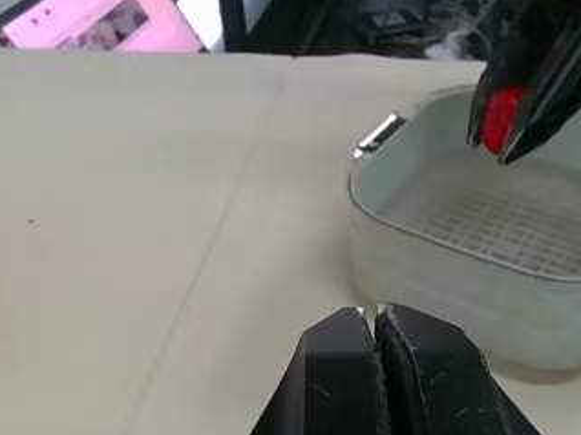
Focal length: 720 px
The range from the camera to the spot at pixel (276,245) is 44 cm.
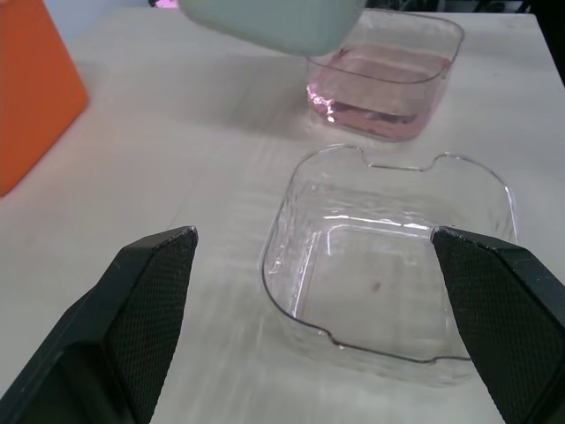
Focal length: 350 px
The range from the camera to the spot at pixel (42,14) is 39 cm.
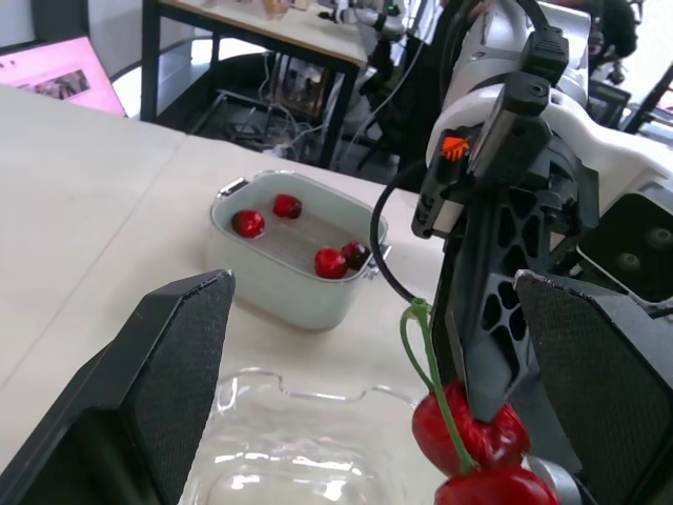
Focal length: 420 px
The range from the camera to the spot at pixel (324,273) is 38 cm.
